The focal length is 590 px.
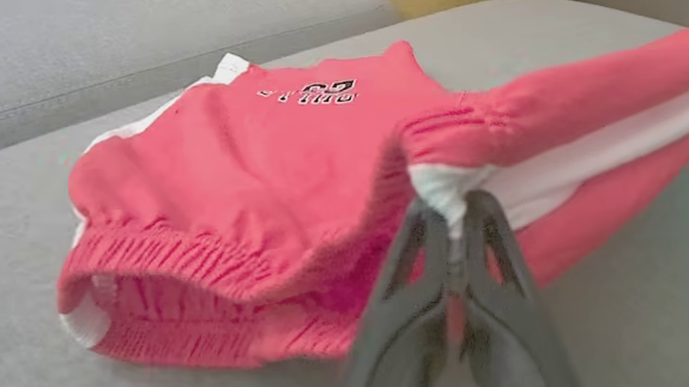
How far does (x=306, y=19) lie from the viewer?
70.8 centimetres

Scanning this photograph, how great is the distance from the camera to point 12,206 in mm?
318

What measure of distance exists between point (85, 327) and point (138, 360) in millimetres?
21

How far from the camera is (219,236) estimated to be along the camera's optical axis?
0.213m

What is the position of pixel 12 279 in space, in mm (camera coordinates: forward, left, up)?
(267, 134, -35)

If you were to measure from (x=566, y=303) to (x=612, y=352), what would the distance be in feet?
0.092

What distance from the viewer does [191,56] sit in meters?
0.624

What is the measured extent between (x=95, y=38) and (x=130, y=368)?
45.6cm

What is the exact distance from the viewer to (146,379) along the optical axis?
0.716ft

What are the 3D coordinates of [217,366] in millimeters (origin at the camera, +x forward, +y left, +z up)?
(216, 43, -60)

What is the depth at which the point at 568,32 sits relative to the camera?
0.522 meters

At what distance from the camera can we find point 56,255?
10.91 inches

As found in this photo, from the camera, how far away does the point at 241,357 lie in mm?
213

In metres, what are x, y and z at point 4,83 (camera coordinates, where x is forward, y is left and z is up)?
(0.543, 0.284, 0.094)

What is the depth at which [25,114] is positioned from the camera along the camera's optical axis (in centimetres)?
53.9

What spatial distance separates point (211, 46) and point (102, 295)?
1.480ft
